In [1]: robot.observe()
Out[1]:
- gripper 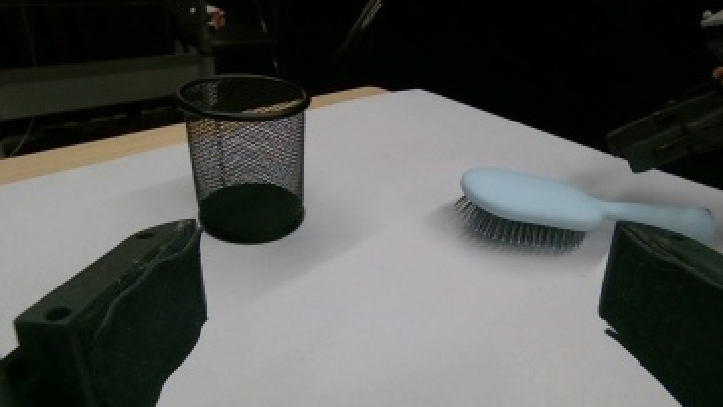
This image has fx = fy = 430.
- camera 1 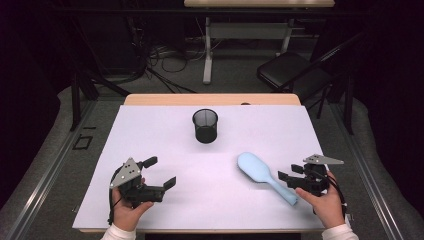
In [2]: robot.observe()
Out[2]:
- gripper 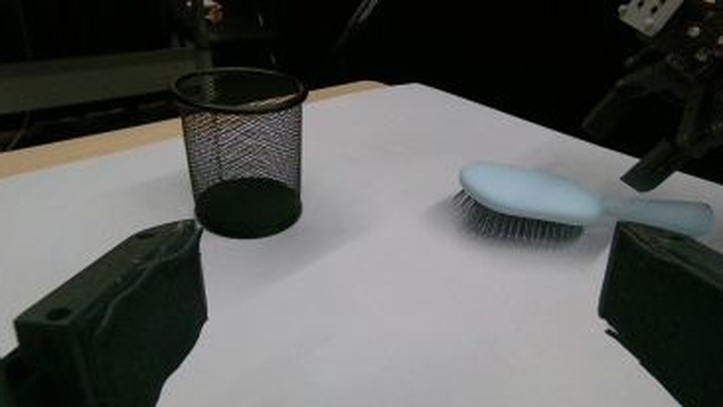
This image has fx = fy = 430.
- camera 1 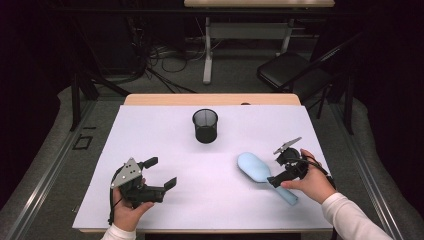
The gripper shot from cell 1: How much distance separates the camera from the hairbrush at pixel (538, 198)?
Along the camera's viewing axis, the hairbrush at pixel (538, 198) is 34.0 centimeters out.

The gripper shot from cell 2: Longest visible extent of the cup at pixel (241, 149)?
In real life, the cup at pixel (241, 149) is about 12.6 centimeters long.

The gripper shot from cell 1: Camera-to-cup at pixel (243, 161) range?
Looking through the camera, the cup at pixel (243, 161) is about 27.9 centimeters away.

